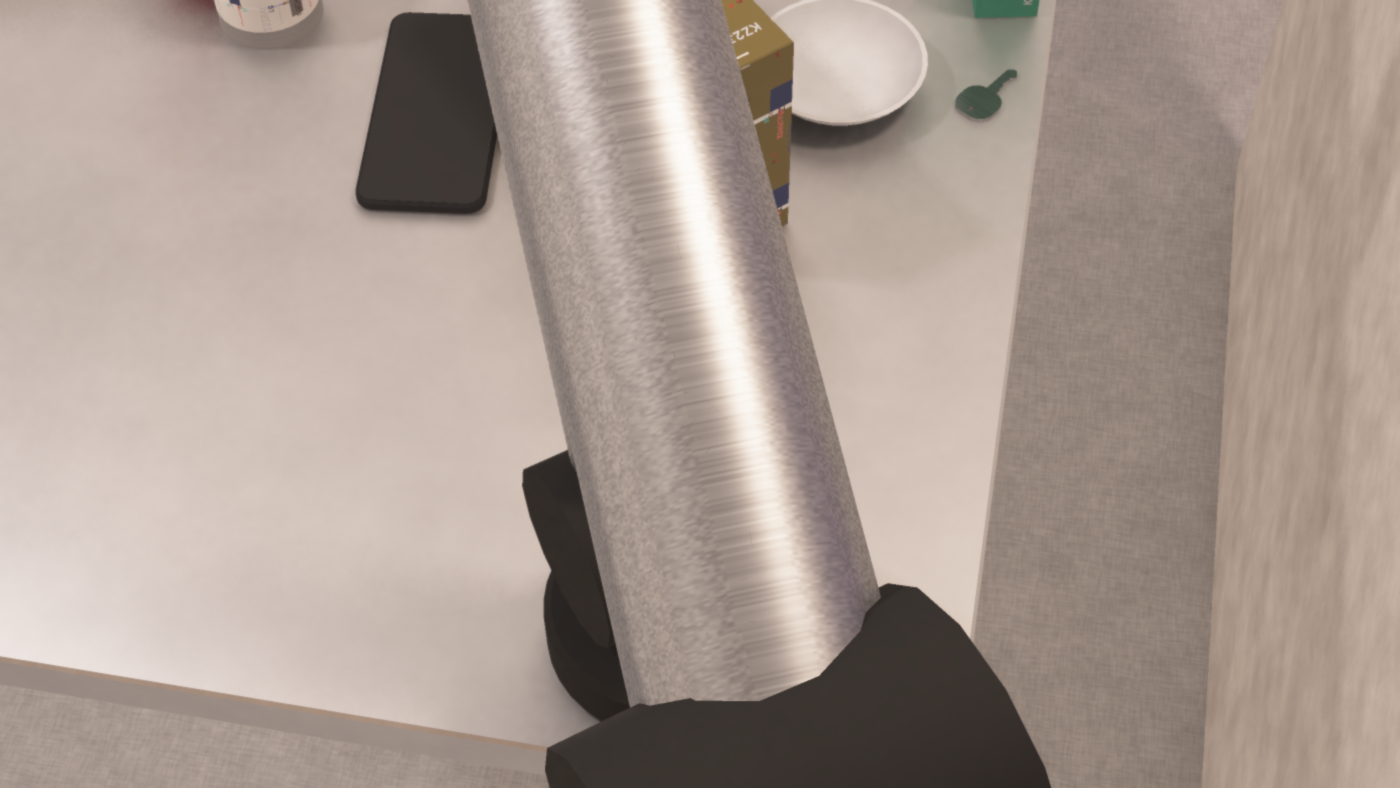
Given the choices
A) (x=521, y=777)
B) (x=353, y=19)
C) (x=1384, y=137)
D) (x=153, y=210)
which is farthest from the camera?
(x=521, y=777)

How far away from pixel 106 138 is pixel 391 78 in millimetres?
173

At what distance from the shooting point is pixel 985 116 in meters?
1.297

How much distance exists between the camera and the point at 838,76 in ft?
4.320

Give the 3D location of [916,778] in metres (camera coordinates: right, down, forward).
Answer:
(0.050, 0.089, 0.503)

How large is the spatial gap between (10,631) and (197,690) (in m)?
0.105

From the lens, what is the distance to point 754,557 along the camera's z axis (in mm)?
527

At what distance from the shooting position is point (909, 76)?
1303mm

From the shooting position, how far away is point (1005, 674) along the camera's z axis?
207.5 centimetres

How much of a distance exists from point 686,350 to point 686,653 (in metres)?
0.076

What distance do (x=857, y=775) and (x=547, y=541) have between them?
0.525m

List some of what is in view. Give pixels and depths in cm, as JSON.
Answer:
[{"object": "bowl", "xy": [851, 60], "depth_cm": 132.5}, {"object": "key", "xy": [983, 99], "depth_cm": 130.6}]

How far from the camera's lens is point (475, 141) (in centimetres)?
128.2

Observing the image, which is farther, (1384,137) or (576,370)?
(1384,137)

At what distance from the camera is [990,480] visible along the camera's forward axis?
1.147m

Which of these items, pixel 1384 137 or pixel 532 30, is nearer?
pixel 532 30

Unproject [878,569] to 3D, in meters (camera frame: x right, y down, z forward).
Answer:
(0.091, 0.090, 1.115)

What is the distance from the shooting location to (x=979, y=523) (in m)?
1.131
